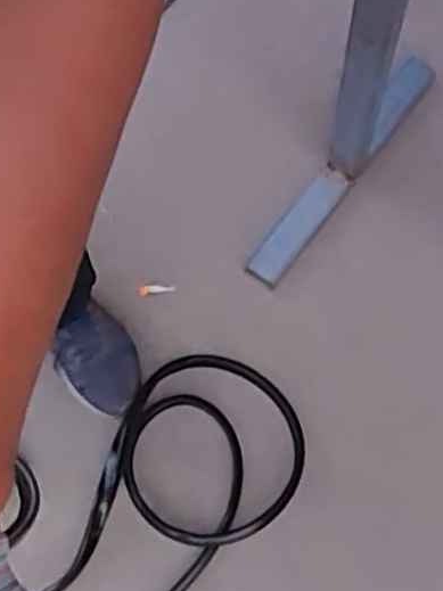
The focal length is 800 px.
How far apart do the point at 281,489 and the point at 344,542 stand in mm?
113

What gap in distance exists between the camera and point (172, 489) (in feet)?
3.725

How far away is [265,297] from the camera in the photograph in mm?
1234

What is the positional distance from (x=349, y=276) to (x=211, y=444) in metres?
0.338

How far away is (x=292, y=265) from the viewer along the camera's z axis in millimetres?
1249

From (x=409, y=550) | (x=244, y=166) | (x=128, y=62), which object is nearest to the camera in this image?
(x=128, y=62)

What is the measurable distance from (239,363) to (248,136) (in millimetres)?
369

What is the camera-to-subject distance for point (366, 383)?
1.192 m

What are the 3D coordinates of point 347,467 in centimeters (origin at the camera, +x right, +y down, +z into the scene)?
(18.1, 24.5, 115.7)

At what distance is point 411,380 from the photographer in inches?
47.10

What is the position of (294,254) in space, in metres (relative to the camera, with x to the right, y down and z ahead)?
(0.114, -0.065, 1.254)

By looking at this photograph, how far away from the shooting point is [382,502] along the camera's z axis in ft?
3.747

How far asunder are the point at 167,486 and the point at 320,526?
0.221m

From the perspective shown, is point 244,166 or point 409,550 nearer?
point 409,550

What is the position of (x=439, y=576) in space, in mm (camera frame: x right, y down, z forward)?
(296, 382, 1106)

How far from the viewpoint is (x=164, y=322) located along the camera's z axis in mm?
1222

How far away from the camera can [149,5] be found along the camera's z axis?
1.010 ft

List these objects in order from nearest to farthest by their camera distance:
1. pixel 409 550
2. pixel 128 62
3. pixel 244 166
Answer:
pixel 128 62 → pixel 409 550 → pixel 244 166

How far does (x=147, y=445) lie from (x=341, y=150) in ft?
1.723

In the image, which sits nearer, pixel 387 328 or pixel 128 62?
pixel 128 62

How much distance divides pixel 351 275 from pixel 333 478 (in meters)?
0.314

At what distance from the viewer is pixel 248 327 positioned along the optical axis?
1217 mm
